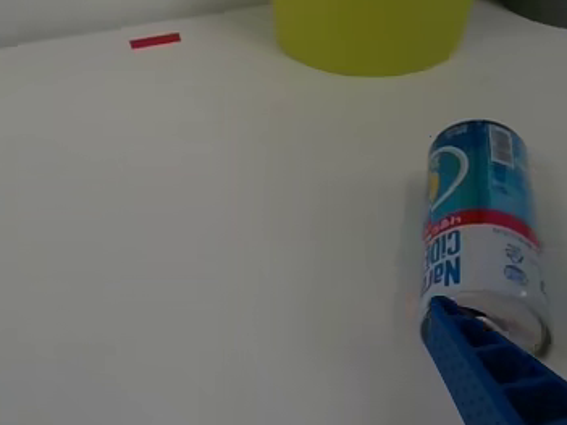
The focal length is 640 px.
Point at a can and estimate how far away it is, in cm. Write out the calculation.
Location: (483, 228)
Endpoints: (424, 248), (536, 234)
Size in the image = sqrt((536 - 424)**2 + (248 - 234)**2) = 113 px
True size ~ 5.0 cm
Depth = focal length * true size / size in the image = 640 * 5.0 / 113 = 28.3 cm
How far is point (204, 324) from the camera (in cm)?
31.4
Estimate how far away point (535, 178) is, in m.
0.380
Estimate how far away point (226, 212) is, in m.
0.383
